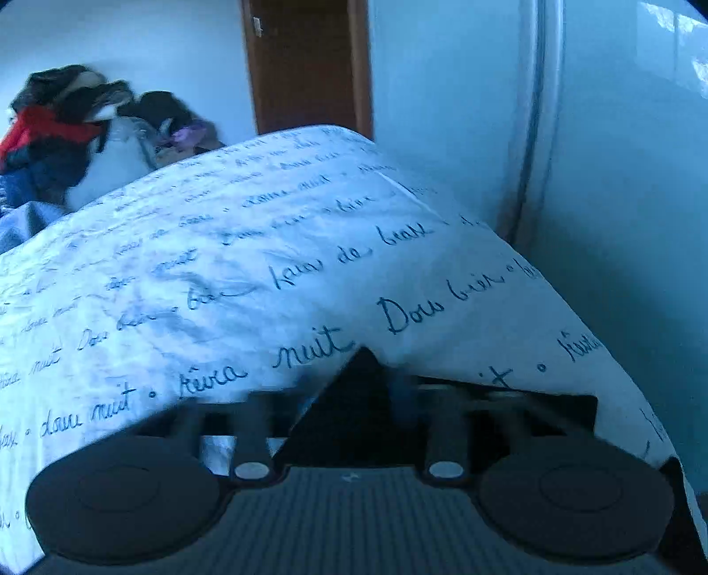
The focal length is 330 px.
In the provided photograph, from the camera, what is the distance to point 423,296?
171 millimetres

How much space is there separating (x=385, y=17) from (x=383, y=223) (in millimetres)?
1016

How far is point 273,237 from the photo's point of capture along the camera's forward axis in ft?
0.76

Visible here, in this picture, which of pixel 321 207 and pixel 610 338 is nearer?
pixel 321 207

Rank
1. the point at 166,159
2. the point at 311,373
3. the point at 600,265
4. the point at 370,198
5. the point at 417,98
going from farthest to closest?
the point at 166,159, the point at 417,98, the point at 600,265, the point at 370,198, the point at 311,373

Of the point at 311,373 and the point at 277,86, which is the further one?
the point at 277,86

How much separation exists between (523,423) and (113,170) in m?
1.91

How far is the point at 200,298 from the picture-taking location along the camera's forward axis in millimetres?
195

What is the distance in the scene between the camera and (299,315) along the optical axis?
0.17m

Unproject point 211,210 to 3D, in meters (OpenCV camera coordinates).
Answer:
(-0.132, -0.080, 0.282)

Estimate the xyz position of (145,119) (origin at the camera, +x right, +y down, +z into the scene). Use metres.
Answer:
(-1.235, -1.053, 1.465)

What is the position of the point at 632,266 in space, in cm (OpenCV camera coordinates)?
(44.8, -4.8, 38.9)

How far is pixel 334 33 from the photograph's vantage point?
1709 millimetres

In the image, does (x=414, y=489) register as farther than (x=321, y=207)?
No

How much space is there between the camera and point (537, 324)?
0.477ft

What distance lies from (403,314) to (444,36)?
0.80m

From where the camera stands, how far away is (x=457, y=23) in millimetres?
534

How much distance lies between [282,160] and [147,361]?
0.883ft

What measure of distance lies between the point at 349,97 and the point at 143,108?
4.602 feet

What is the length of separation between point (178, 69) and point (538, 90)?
2107 mm

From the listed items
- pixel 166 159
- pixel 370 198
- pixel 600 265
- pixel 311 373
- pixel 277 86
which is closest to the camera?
pixel 311 373

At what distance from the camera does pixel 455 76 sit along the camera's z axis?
25.07 inches

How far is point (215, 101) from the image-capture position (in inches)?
69.45
